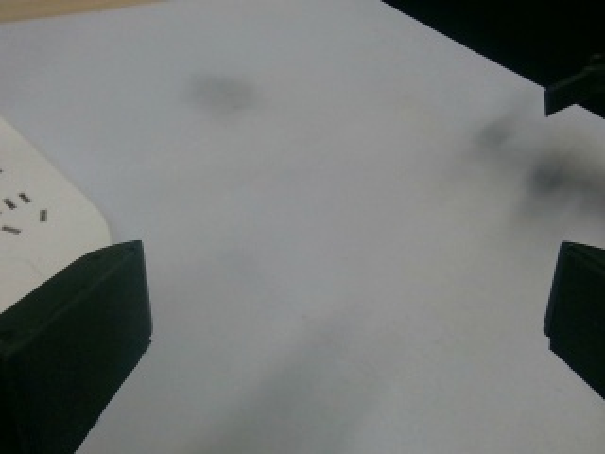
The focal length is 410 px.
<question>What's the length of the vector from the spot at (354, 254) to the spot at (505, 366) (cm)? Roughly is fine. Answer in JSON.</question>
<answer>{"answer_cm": 11}</answer>
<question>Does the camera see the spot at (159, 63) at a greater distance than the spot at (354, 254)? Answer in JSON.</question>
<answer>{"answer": true}</answer>
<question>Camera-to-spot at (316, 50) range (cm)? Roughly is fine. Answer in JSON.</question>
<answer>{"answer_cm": 44}</answer>
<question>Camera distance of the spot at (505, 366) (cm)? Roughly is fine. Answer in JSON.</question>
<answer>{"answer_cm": 23}</answer>
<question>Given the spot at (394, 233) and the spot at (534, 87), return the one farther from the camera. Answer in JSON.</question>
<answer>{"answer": "spot at (534, 87)"}</answer>
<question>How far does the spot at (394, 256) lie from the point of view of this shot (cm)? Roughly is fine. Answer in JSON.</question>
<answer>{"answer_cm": 27}</answer>
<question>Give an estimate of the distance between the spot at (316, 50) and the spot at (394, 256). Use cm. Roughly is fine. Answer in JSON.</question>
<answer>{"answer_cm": 27}</answer>
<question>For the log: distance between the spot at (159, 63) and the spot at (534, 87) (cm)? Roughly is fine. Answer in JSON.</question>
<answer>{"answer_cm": 46}</answer>
